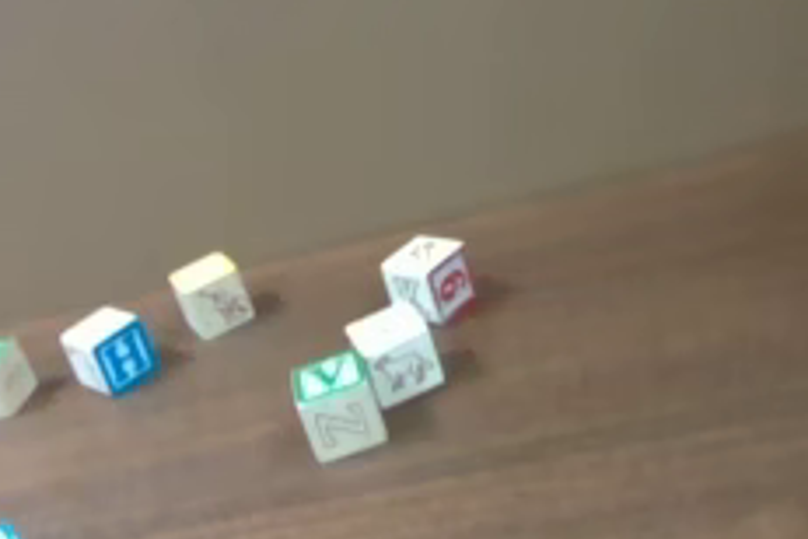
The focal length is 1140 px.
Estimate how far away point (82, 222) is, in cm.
64.6
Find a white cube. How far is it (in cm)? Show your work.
Location: (393, 341)
Edges: (380, 314), (416, 394)
Apparent size = √((416 - 380)² + (394 - 314)²) = 88 px
Actual size ≈ 3.7 cm
Depth = focal length · actual size / apparent size = 1140 · 3.7 / 88 = 47.9 cm
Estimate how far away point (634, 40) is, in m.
0.603
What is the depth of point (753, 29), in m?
0.601
